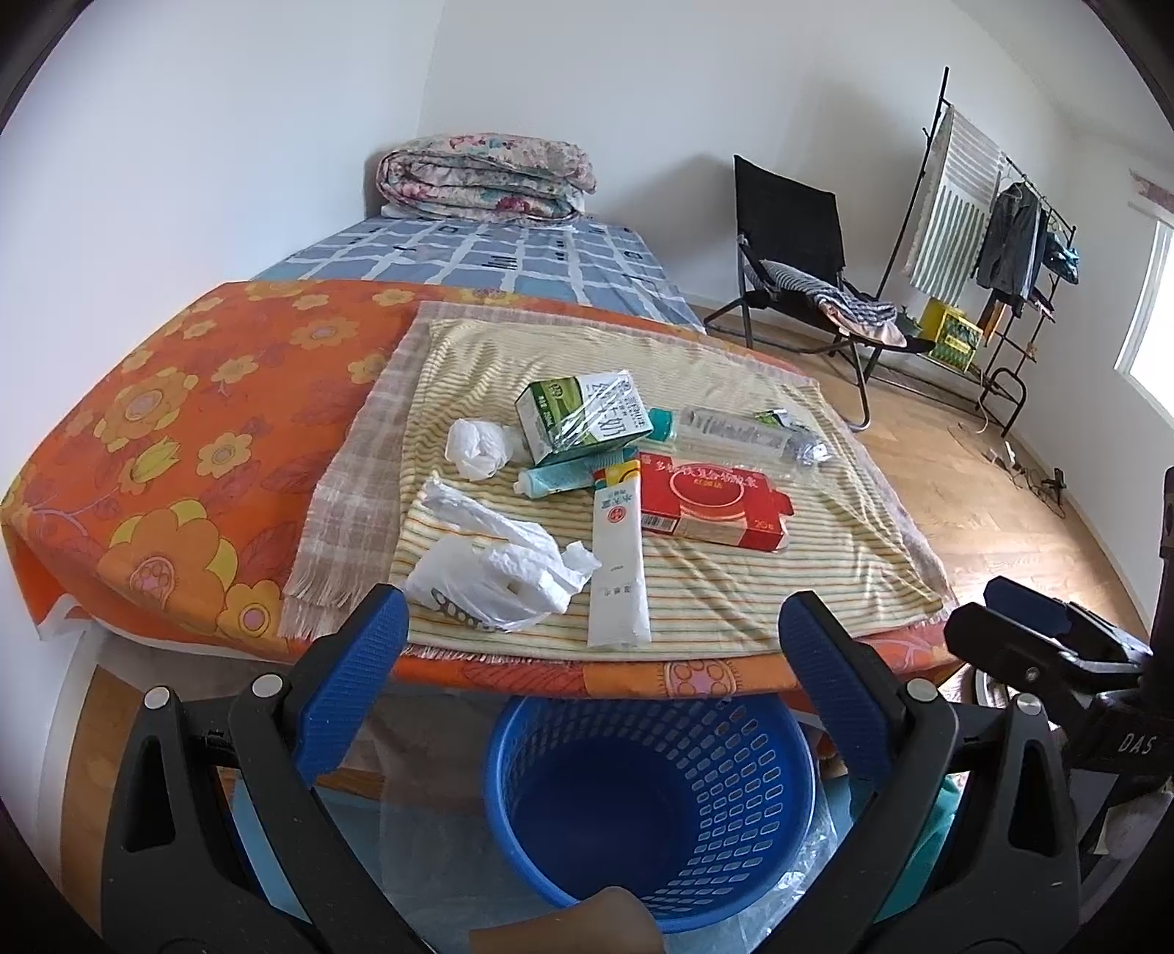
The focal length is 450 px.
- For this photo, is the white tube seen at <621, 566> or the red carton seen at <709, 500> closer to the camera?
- The white tube, by the look of it.
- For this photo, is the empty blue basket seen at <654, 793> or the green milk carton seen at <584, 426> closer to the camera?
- The green milk carton, by the look of it.
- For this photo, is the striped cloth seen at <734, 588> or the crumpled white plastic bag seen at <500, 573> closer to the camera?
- The crumpled white plastic bag, by the look of it.
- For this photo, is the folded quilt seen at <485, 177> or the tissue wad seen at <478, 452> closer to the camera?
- The tissue wad, by the look of it.
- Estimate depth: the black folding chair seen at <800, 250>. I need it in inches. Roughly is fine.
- Around 61 in.
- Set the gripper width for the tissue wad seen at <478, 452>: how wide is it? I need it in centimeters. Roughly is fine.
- Approximately 5 cm.
